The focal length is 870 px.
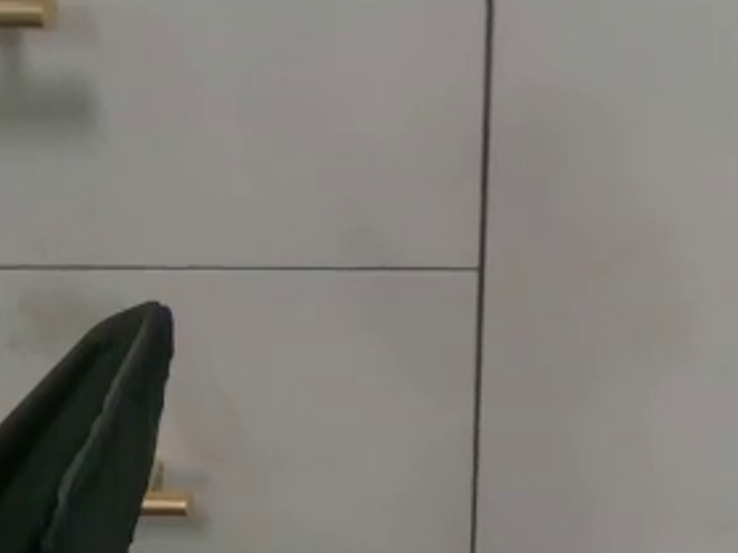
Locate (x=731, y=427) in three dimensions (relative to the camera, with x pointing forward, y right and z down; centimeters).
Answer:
(40.5, 17.8, 7.4)

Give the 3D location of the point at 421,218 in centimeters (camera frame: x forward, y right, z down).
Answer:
(33.7, 2.1, -2.2)

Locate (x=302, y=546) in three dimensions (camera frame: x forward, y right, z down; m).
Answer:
(0.474, -0.036, 0.150)

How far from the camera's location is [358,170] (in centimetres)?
32.6

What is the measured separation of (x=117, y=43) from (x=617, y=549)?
0.364 metres

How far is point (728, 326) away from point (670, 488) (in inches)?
4.48

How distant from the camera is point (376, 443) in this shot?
42.0cm

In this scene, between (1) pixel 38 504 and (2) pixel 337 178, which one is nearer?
(1) pixel 38 504

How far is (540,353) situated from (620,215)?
0.078 meters

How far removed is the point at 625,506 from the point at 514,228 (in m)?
0.195

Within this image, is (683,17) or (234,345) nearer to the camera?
(683,17)

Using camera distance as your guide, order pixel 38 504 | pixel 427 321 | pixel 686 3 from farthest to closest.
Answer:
1. pixel 427 321
2. pixel 686 3
3. pixel 38 504

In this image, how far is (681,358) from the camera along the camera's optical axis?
0.378 metres

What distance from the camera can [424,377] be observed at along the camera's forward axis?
15.36 inches

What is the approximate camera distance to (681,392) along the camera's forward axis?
39.2cm

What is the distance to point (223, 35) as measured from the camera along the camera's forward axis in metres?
0.297

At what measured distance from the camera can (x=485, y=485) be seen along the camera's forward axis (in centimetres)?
43.7

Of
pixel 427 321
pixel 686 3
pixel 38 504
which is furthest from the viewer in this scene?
pixel 427 321

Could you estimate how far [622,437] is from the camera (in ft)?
1.356

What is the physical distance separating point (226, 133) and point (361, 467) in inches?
7.51

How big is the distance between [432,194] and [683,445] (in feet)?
0.640

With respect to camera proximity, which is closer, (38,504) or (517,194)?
(38,504)

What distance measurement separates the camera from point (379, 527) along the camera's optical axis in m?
0.463
